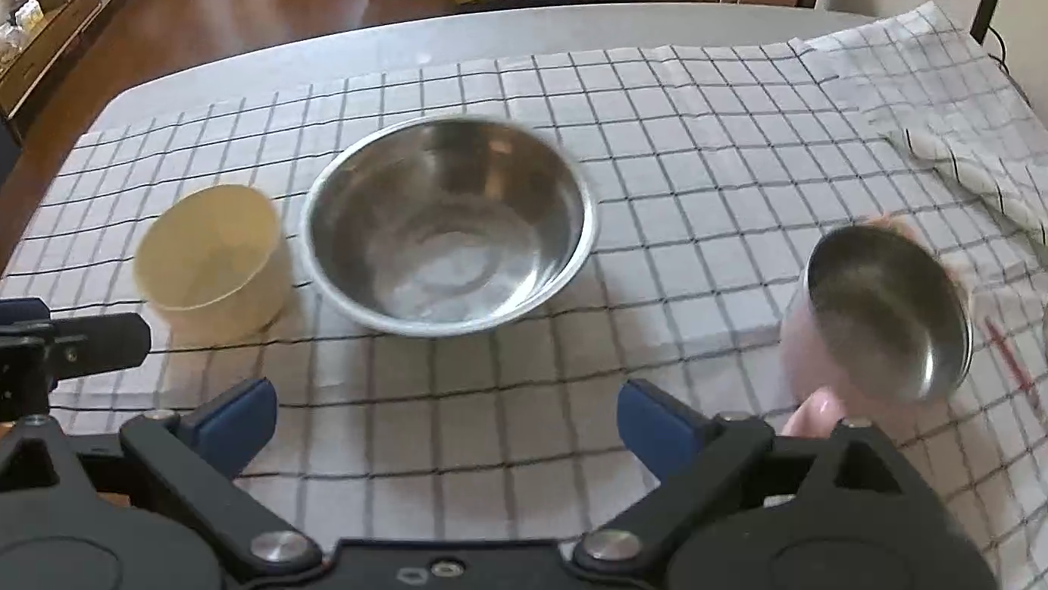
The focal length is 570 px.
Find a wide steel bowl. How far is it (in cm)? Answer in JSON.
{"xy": [450, 225], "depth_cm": 41.3}
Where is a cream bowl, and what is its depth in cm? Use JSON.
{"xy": [211, 259], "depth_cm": 40.5}
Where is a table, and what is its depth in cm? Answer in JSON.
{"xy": [537, 28], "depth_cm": 59.7}
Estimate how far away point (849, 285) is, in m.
0.294
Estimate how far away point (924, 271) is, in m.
0.265
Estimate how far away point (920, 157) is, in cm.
40.5
